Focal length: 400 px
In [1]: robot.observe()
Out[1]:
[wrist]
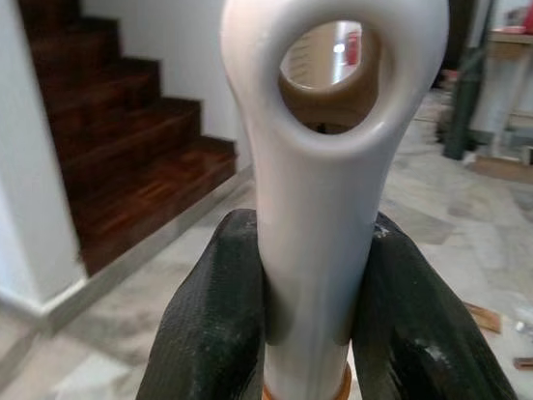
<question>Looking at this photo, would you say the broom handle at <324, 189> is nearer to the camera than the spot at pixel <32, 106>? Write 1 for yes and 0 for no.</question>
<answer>1</answer>
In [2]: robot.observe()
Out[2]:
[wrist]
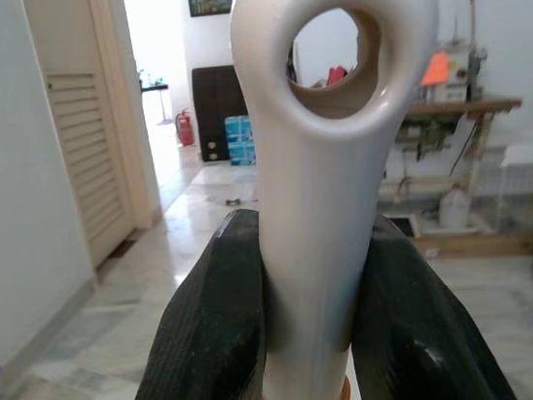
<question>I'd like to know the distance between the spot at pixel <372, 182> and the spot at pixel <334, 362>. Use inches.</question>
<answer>Best guess: 1.7 inches.</answer>
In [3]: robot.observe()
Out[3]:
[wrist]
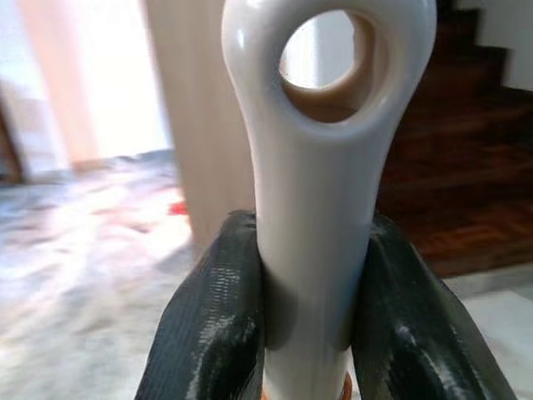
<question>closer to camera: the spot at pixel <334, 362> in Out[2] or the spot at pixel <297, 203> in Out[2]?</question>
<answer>The nearer one is the spot at pixel <297, 203> in Out[2].</answer>
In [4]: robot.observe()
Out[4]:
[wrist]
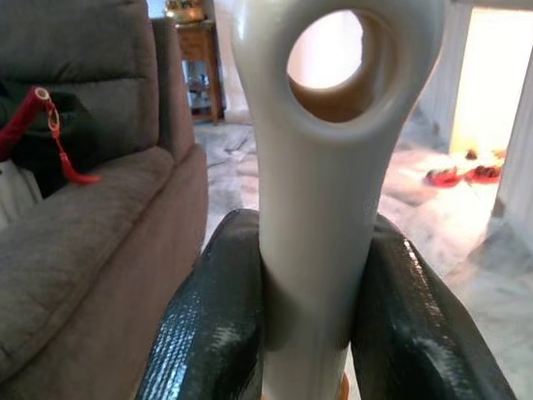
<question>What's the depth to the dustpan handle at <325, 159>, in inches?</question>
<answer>Roughly 2.3 inches from the viewpoint.</answer>
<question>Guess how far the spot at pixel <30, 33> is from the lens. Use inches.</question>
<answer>That's 36.3 inches.</answer>
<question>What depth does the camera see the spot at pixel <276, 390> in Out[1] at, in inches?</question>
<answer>3.6 inches or so.</answer>
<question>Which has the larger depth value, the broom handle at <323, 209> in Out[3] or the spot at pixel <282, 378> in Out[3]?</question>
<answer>The spot at pixel <282, 378> in Out[3] is deeper.</answer>
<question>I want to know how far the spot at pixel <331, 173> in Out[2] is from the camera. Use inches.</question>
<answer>2.4 inches, roughly.</answer>
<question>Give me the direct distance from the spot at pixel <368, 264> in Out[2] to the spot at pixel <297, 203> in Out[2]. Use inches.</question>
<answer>Roughly 0.8 inches.</answer>
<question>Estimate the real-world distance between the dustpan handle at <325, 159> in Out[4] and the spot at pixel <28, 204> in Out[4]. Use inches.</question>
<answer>Somewhere around 39.1 inches.</answer>
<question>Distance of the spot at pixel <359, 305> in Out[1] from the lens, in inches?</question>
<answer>Somewhere near 3.2 inches.</answer>
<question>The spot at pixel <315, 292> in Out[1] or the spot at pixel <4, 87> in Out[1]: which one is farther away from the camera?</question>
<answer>It would be the spot at pixel <4, 87> in Out[1].</answer>
